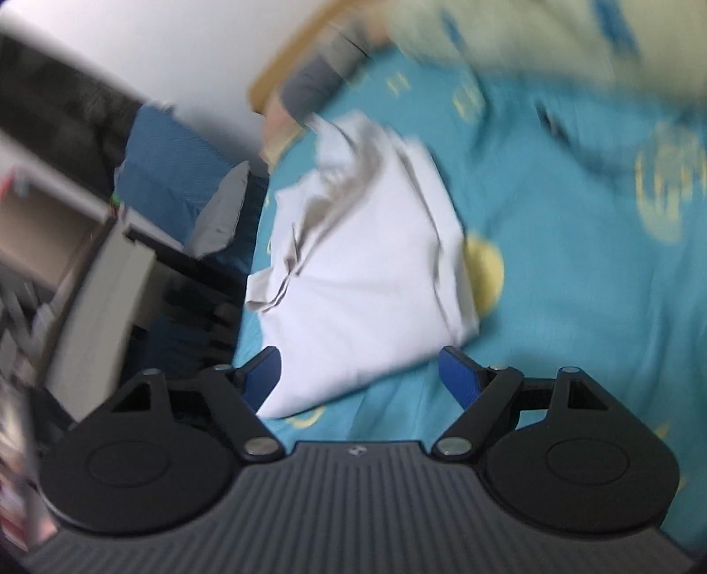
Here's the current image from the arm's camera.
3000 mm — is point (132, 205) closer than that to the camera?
Yes

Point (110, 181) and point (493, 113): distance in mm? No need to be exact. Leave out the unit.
2053

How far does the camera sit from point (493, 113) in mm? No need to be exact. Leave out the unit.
299

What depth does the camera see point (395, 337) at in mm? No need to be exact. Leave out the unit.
239

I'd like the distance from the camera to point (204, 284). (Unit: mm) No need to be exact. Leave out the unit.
952

